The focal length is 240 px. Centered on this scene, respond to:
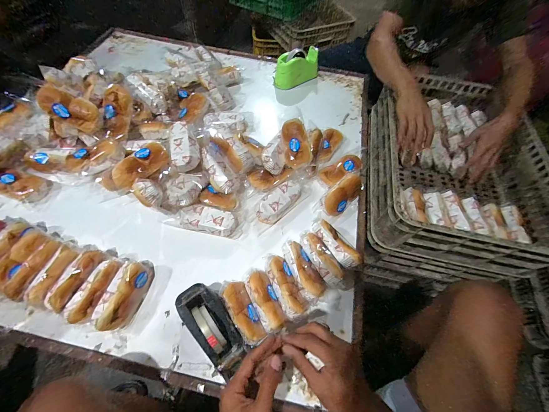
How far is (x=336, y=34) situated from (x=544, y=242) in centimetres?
126.9

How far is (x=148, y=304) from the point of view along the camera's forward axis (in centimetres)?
56.0

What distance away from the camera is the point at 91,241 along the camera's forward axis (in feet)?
2.07

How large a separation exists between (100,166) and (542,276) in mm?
1322

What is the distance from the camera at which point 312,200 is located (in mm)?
707

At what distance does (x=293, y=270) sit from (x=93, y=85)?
0.73 metres

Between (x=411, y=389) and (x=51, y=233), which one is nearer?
(x=411, y=389)

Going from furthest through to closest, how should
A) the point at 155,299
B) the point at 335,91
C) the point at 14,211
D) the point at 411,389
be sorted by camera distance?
1. the point at 335,91
2. the point at 14,211
3. the point at 155,299
4. the point at 411,389

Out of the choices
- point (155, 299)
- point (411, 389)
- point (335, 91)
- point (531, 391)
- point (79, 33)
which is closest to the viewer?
point (531, 391)

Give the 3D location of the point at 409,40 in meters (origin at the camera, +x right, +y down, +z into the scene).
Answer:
(0.468, -0.574, 0.843)

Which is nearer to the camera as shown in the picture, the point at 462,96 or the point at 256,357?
the point at 256,357

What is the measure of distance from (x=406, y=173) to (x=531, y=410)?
0.57 metres

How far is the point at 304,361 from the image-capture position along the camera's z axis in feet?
1.12

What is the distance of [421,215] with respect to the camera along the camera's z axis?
1.958ft

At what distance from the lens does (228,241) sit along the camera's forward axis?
2.132 ft

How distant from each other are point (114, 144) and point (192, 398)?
2.083 ft

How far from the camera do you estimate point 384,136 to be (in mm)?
709

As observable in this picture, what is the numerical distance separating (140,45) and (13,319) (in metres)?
1.11

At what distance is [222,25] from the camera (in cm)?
141.1

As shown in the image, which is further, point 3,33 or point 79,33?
point 79,33

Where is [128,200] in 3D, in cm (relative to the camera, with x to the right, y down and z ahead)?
(-41.0, -1.6, 68.5)

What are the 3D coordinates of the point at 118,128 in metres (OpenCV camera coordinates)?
(-0.436, -0.217, 0.680)

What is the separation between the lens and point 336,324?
558 mm
